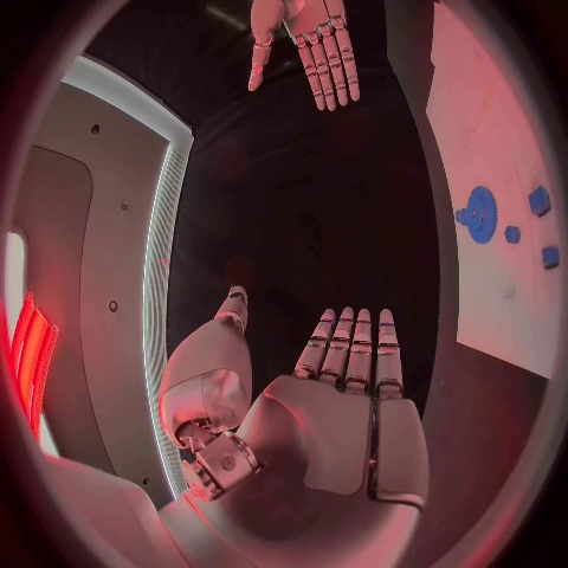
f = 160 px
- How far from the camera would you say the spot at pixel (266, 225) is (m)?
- 0.81 meters.
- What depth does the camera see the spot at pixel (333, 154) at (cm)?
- 68 centimeters.
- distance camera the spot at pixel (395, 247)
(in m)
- 0.51 meters.
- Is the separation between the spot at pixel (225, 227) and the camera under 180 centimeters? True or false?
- True.
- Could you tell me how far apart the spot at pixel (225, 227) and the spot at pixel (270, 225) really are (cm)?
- 34 centimeters.
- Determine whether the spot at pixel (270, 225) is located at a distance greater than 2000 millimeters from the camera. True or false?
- False.
